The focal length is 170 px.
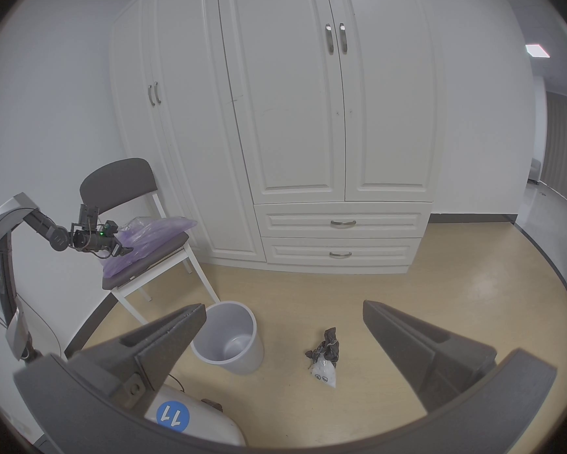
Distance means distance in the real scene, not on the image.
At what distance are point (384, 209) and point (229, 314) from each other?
75.4cm

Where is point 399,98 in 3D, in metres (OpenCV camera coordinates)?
(0.397, -0.431, 0.417)

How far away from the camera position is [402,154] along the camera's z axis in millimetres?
518

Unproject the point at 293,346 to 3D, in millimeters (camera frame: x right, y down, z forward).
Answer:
(44, 494, 616)

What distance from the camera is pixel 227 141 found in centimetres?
62.4

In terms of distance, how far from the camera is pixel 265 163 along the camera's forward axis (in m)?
0.649

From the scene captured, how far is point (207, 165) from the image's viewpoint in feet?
2.286

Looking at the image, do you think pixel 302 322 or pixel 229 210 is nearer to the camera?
pixel 302 322

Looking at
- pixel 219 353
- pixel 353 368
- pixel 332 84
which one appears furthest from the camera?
pixel 219 353

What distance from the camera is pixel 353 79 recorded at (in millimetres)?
420

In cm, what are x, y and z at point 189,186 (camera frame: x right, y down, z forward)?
(-48.0, -20.4, 78.2)

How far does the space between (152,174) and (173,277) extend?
0.701 m

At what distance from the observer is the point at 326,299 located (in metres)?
0.796

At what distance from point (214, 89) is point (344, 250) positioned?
0.908 meters

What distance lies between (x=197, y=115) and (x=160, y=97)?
9.58 inches

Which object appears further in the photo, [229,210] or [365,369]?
[229,210]

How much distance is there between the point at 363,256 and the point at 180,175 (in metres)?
1.012

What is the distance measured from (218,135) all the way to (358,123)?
54.1 cm

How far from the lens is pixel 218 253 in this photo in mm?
1012

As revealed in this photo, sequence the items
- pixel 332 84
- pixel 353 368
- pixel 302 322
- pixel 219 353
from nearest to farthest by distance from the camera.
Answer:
pixel 332 84 < pixel 353 368 < pixel 219 353 < pixel 302 322

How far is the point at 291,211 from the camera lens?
0.748m

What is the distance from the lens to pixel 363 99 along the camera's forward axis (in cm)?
45.1

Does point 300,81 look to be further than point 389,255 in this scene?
No
